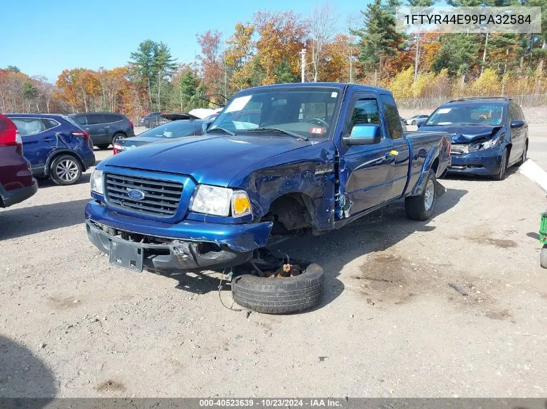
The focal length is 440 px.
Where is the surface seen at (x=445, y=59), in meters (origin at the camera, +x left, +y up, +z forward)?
(-21.67, 18.31, 55.47)

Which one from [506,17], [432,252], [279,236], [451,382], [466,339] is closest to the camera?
[451,382]

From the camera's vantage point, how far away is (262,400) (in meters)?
2.63

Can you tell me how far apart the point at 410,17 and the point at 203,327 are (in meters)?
58.4

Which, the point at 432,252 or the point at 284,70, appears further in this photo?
the point at 284,70

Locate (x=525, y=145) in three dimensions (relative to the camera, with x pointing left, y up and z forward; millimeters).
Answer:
(-7181, 1680, 12523)

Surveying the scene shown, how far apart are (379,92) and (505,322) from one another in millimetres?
3063

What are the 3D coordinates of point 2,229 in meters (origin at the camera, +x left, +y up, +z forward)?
(3.92, -0.36, 6.37)

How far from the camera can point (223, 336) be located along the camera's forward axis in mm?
3346

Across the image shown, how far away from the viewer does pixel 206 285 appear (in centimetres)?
422

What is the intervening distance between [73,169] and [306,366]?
362 inches

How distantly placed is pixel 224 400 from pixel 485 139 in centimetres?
907

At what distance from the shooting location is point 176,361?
3012mm

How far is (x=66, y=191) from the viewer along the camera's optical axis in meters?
9.48

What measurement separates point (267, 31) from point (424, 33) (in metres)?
20.7

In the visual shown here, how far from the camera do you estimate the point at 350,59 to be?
55250 mm

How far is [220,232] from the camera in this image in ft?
10.3

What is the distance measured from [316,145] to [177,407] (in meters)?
2.49

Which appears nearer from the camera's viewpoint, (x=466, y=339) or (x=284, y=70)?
(x=466, y=339)

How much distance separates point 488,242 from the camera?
5707mm

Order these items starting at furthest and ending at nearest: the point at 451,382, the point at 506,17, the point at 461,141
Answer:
the point at 506,17
the point at 461,141
the point at 451,382

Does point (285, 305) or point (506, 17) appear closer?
point (285, 305)

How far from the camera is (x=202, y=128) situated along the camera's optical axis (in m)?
9.55
